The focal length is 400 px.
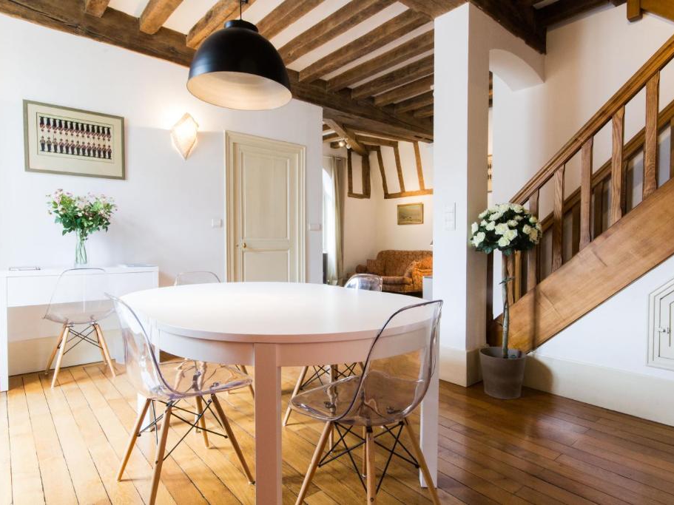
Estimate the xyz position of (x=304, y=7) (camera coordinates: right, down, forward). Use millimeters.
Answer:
(-264, -2011, 3242)

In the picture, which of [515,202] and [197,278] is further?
[197,278]

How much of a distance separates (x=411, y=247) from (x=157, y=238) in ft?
19.6

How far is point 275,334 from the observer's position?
120cm

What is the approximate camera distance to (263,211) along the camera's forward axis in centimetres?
456

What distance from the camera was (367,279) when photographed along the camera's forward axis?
246 centimetres

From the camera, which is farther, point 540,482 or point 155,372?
point 540,482

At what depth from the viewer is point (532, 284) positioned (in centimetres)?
285

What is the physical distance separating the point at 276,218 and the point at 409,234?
475 cm

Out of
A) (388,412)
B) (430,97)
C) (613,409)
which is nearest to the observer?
(388,412)

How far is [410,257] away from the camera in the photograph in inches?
327

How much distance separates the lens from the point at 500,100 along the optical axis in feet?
12.9

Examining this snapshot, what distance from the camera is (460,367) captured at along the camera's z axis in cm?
289

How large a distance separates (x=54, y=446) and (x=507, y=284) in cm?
282

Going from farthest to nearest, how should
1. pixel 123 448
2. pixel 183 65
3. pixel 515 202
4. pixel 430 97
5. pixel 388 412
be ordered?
pixel 430 97 → pixel 183 65 → pixel 515 202 → pixel 123 448 → pixel 388 412

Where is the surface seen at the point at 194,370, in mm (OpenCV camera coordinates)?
(-662, 550, 1853)

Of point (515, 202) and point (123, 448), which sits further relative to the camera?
point (515, 202)

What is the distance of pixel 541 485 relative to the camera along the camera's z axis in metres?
1.69

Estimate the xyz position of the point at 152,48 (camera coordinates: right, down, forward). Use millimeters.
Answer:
(-1705, -1894, 3709)

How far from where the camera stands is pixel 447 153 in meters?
2.97

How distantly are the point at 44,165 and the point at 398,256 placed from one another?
6569 millimetres

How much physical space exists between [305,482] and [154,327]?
775 mm

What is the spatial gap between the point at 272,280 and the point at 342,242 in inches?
155
